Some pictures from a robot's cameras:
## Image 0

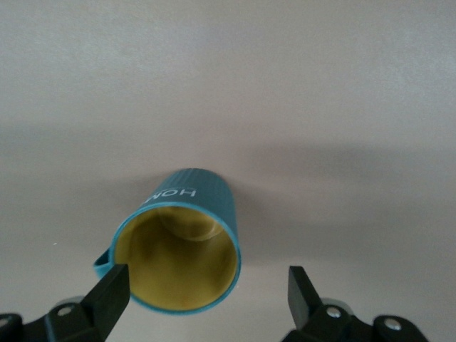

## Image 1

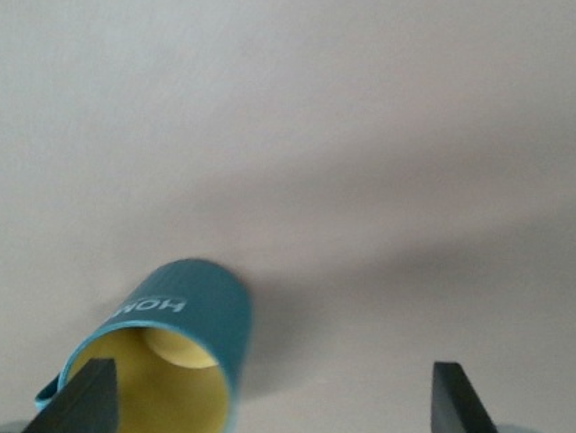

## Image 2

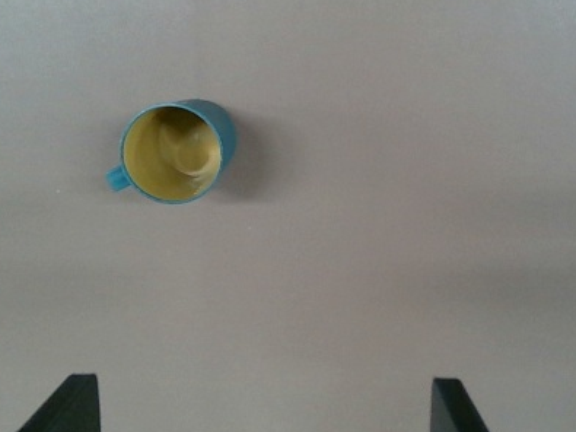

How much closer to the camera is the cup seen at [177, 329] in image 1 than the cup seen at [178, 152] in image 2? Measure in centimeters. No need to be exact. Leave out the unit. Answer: 29
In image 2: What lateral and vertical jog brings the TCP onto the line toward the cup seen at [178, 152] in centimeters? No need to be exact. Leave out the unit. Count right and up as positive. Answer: (-11, 5)
